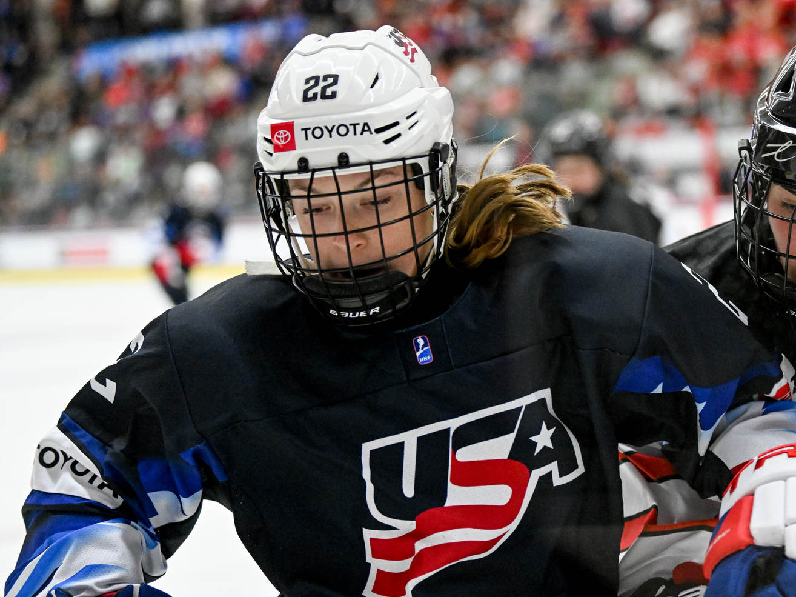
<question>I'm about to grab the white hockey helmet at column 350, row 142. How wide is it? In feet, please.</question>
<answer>roughly 0.7 ft</answer>
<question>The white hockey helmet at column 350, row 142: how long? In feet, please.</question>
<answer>roughly 1.0 ft</answer>
